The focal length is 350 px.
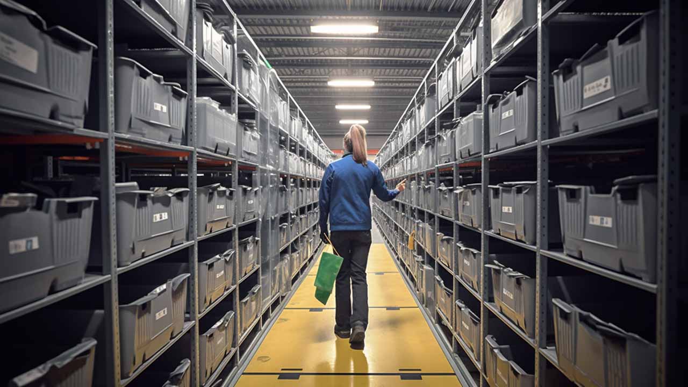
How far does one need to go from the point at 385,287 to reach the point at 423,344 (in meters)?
1.98

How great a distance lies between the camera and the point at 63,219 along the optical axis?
1.10m

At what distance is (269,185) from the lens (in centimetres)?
371

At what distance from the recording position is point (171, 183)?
2.71 metres

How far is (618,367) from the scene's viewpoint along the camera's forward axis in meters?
1.13

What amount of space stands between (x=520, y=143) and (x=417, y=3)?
417 cm

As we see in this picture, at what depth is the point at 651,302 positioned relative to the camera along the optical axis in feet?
5.37

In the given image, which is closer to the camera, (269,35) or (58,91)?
(58,91)

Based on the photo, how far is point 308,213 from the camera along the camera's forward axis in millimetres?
6648

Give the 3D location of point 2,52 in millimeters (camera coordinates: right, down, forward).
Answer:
(-890, -366, 899)

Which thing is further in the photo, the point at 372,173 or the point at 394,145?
the point at 394,145

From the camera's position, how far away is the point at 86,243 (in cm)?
121

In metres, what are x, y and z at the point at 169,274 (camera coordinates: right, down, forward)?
(-1.10, 0.51, 2.17)

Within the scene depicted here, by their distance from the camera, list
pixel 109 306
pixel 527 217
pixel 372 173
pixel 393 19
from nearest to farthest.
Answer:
pixel 109 306 < pixel 527 217 < pixel 372 173 < pixel 393 19

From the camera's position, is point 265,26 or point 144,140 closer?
point 144,140

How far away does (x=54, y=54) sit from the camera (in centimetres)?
106

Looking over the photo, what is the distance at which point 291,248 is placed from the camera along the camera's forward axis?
196 inches

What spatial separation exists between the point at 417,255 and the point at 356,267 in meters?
1.94

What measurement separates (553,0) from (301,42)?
559cm

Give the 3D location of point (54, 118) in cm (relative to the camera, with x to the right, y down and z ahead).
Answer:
(-91, -24, 108)

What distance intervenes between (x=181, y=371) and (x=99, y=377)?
24.9 inches

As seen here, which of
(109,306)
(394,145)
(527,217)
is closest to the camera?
(109,306)

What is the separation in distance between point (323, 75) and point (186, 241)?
7.26m
